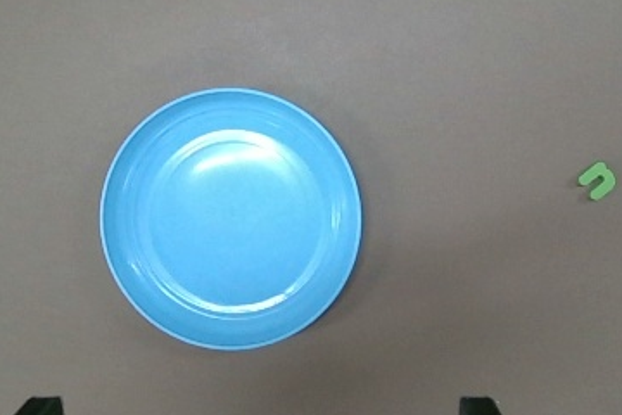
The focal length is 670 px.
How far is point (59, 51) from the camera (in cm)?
53.0
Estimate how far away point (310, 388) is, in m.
0.528
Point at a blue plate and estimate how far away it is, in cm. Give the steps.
Location: (228, 197)
Endpoints: (101, 218), (360, 218)
Apparent size = 360 − 101 = 259 px
Actual size ≈ 19.7 cm
Distance from the camera = focal length × actual size ÷ apparent size = 670 × 19.7 ÷ 259 = 51.0 cm
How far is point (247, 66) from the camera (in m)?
0.525
